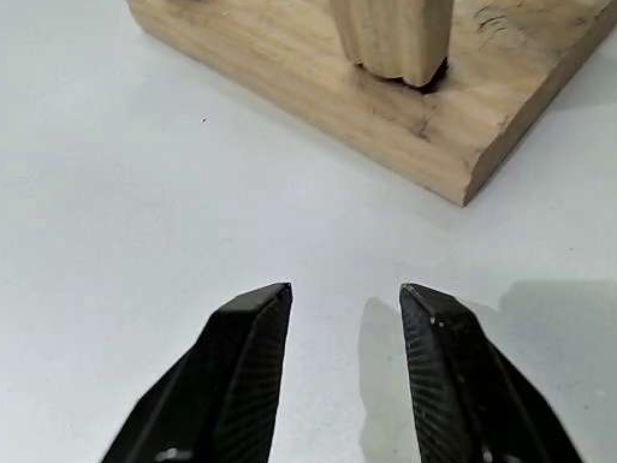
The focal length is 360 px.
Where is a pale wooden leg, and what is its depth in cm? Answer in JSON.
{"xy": [392, 13], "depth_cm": 10.8}
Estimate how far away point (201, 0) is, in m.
0.182
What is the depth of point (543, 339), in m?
0.120
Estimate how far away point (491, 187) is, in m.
0.144
